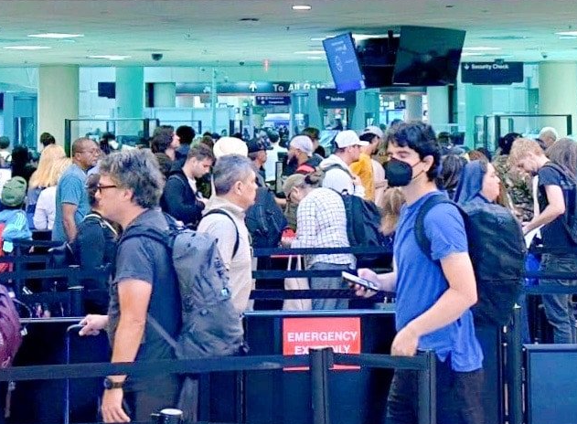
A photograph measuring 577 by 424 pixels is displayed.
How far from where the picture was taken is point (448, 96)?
93.5ft

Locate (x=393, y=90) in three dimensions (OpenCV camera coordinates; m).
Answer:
(1.91, -2.20, 23.82)

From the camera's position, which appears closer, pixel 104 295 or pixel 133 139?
pixel 104 295

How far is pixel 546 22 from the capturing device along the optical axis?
21214 mm

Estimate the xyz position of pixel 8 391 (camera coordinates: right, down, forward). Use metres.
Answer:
(-1.24, 0.80, 5.87)

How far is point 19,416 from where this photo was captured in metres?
6.46

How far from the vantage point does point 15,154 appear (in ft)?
47.4

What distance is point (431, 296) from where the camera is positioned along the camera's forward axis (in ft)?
17.4

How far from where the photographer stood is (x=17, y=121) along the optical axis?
48128 millimetres

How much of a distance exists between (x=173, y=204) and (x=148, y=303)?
212 inches

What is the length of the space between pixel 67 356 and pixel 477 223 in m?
2.31

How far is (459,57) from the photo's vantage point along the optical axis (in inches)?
902

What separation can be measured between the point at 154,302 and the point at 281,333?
142cm

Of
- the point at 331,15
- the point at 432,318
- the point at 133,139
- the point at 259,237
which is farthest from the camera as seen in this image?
the point at 133,139

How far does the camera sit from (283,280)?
11000 millimetres

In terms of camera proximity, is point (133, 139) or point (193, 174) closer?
point (193, 174)

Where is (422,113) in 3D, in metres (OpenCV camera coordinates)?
(3.01, -2.22, 29.60)

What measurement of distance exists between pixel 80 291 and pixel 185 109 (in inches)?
1158

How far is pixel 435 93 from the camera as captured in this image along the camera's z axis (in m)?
30.1

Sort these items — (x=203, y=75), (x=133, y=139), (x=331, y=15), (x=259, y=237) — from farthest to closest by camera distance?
1. (x=203, y=75)
2. (x=133, y=139)
3. (x=331, y=15)
4. (x=259, y=237)

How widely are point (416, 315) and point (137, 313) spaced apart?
44.4 inches

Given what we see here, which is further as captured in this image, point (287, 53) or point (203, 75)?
point (203, 75)

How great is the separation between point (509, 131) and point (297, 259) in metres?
20.1
